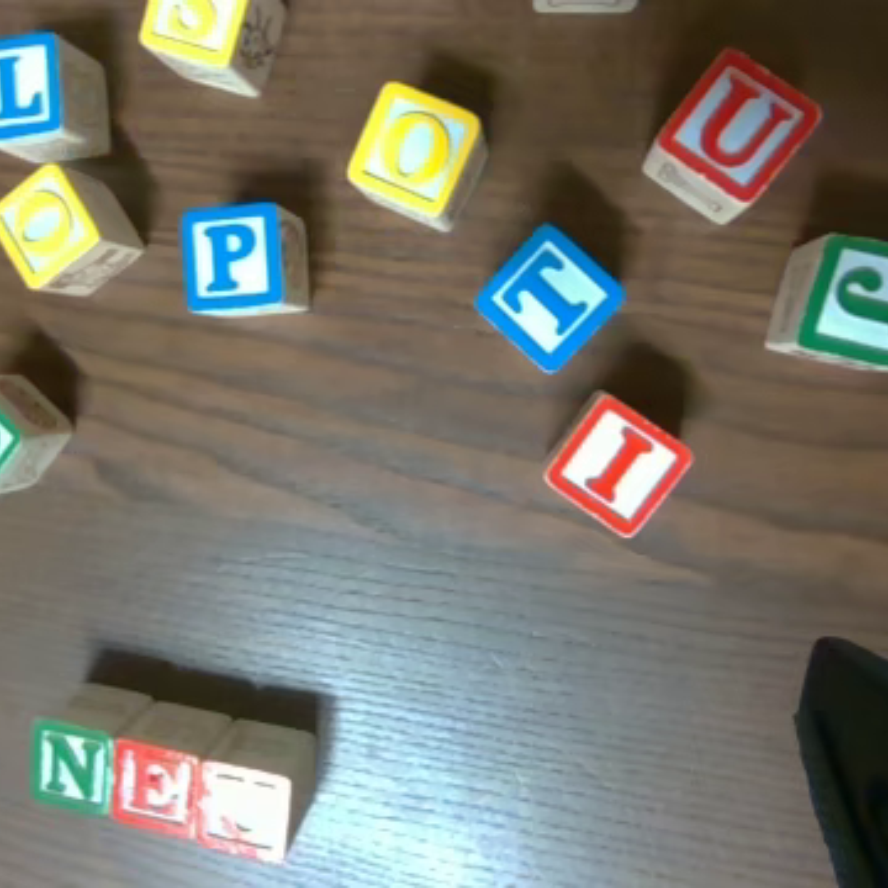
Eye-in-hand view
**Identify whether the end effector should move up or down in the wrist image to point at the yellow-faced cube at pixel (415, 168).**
up

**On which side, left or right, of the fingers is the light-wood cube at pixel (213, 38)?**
left

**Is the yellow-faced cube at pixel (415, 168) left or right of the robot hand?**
right

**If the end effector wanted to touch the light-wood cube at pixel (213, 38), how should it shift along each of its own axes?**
left: 46 millimetres / up: 81 millimetres / forward: 185 millimetres

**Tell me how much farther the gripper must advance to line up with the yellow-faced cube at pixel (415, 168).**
around 161 millimetres

